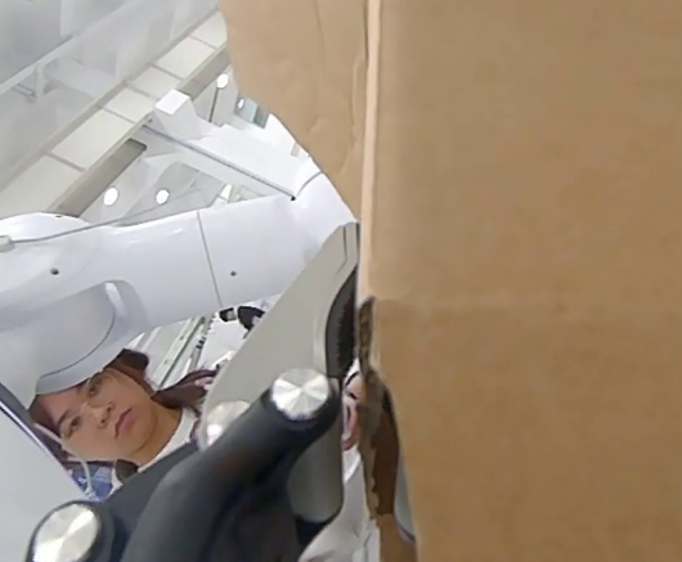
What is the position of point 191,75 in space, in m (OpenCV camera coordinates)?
(-1.442, -2.019, 5.902)

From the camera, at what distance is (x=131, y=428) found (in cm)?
101.9

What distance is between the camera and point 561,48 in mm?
101

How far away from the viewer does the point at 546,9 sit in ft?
0.35

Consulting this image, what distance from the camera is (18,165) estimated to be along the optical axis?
518.8 cm

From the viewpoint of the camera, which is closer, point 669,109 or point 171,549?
point 171,549

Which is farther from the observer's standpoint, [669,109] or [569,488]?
[669,109]

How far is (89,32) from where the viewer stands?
520.3 centimetres

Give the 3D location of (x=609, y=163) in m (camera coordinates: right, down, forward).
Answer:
(0.039, -0.017, 0.085)

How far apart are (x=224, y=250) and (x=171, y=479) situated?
1.495 feet

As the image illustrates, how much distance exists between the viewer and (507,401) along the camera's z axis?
0.06m

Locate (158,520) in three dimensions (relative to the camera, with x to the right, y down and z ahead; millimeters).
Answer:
(-20, 26, 73)

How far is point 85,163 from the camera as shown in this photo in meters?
5.37

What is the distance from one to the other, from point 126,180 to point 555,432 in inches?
238.28

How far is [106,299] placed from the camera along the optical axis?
52.8cm

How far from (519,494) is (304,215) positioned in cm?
46.5

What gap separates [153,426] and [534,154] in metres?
1.03

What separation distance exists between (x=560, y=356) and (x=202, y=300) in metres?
0.49

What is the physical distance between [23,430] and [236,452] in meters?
0.41

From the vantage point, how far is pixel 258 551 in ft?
0.26

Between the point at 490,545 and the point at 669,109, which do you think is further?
the point at 669,109
